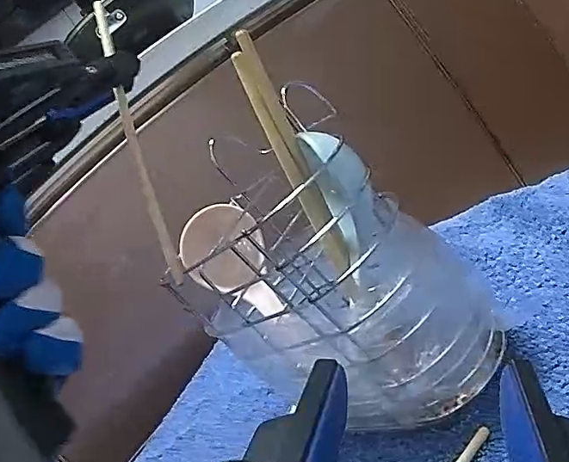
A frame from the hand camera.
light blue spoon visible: Yes
